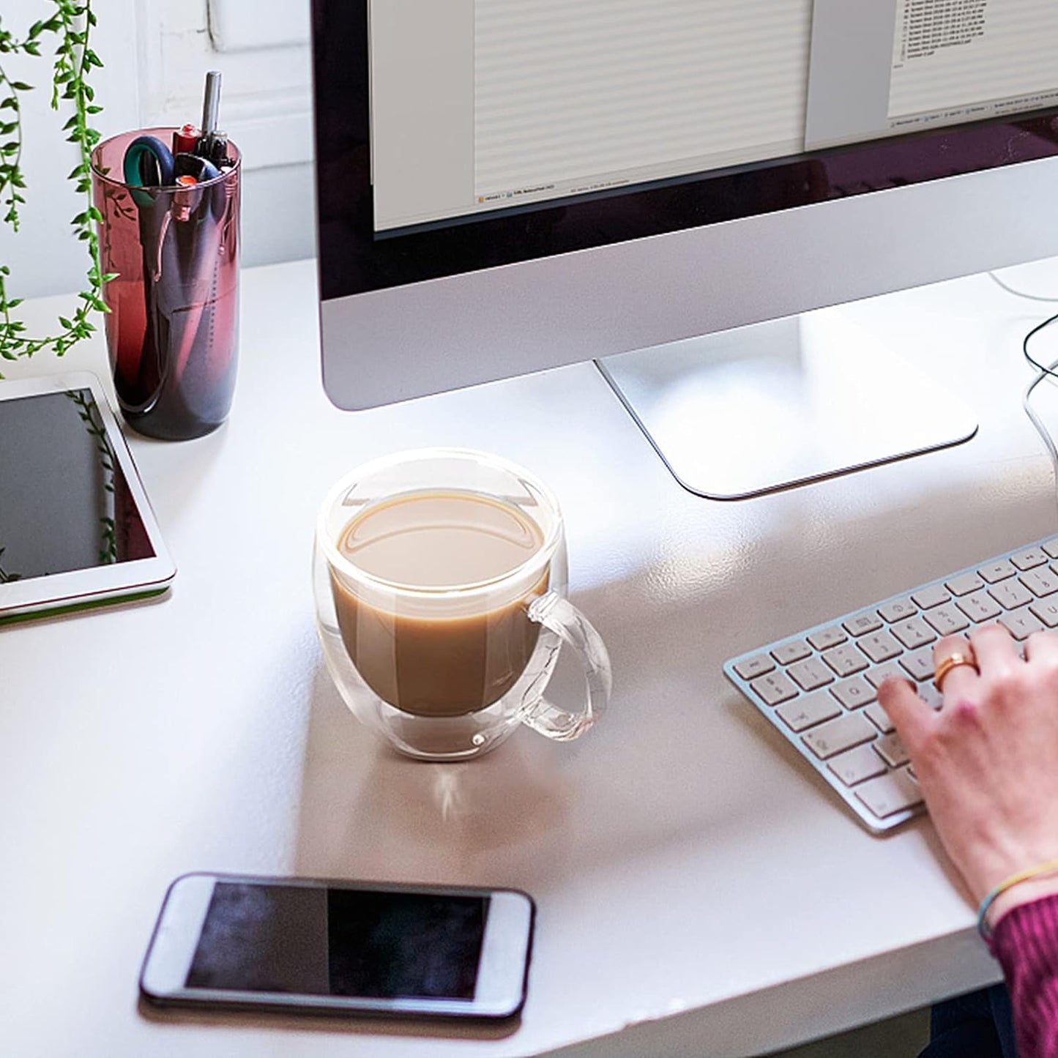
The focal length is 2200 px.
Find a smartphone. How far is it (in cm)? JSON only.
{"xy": [340, 946], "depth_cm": 75.8}
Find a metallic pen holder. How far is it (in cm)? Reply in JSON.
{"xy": [170, 291], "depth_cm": 97.5}
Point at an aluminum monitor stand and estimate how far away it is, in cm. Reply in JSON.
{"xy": [781, 403], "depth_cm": 104.2}
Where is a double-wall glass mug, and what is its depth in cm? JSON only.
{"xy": [451, 603], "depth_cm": 80.2}
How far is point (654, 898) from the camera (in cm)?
78.3
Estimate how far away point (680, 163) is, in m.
0.881
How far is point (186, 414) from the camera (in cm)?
100.8
